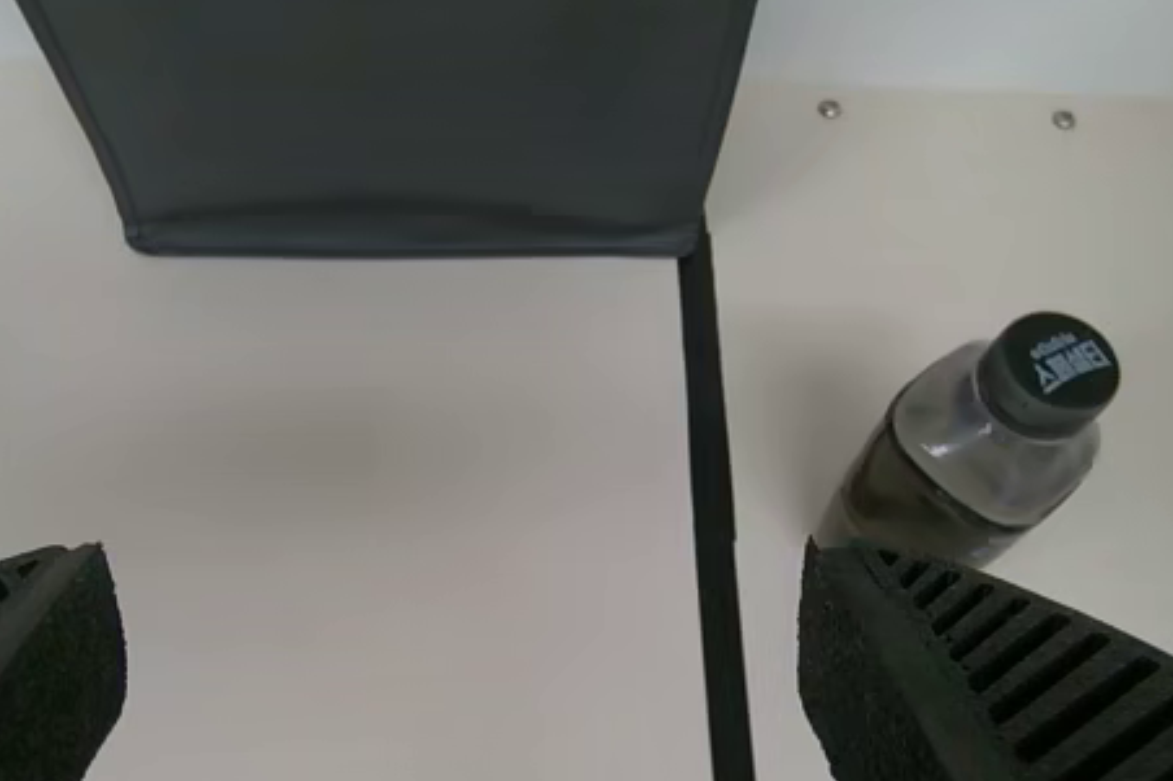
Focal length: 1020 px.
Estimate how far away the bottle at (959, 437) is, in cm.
34.7
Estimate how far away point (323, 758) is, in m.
0.420
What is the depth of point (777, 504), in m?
0.479
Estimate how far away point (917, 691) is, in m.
0.087
